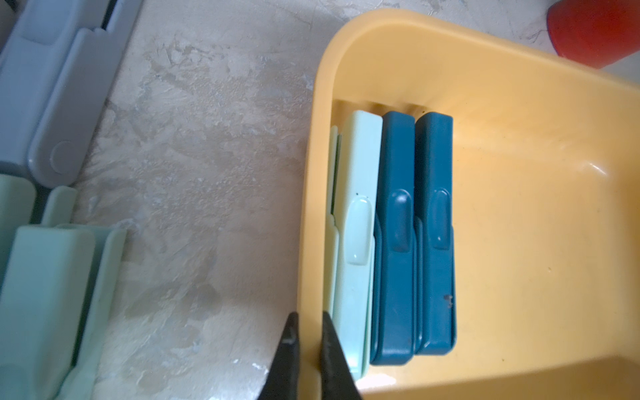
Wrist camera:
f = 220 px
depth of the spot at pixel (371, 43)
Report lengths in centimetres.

approx. 11.7 centimetres

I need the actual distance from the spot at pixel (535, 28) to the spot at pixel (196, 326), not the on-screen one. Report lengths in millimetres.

approx. 412 millimetres

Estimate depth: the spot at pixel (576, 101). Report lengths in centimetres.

approx. 15.5 centimetres

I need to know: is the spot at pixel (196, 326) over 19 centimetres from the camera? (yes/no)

no

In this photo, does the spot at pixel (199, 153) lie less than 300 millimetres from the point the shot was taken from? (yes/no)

yes

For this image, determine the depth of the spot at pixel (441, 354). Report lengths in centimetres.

approx. 13.1 centimetres

